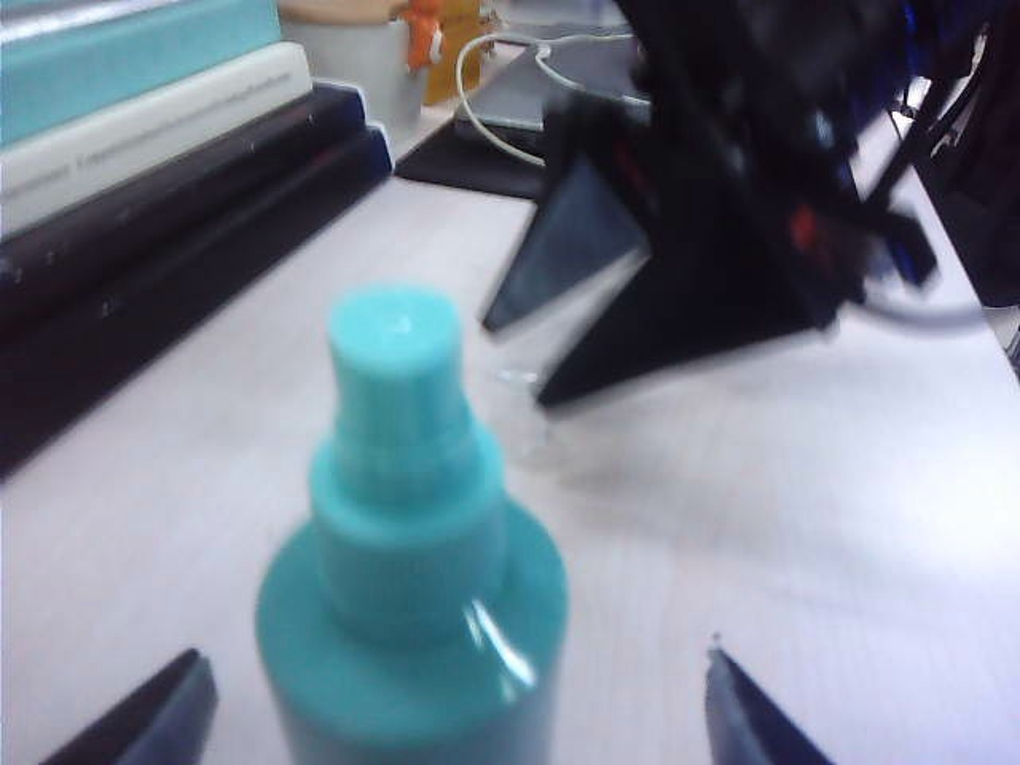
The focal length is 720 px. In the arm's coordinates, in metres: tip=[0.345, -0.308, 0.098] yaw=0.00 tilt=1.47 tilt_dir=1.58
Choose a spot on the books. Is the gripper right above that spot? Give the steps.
Books: at (145, 160)
Going straight down, the gripper lands at: (452, 674)
Error right in the image ≈ -0.148 m
Error up in the image ≈ 0.236 m
Image right, in the arm's axes = (cos(yaw), sin(yaw)) = (cos(0.00), sin(0.00)) = (1.000, 0.000)
Image up, in the arm's axes = (-sin(yaw), cos(yaw)) = (0.000, 1.000)
Move = error right × image right + error up × image up = -0.148 × (1.000, 0.000) + 0.236 × (0.000, 1.000) = (-0.148, 0.236) m
Goal = tip + move = (0.345, -0.308) + (-0.148, 0.236) = (0.197, -0.072) m
Length of the move = √((-0.148)² + 0.236²) = 0.279 m
Lined up (within 0.02 m)? 0.279 ≥ 0.02, so no
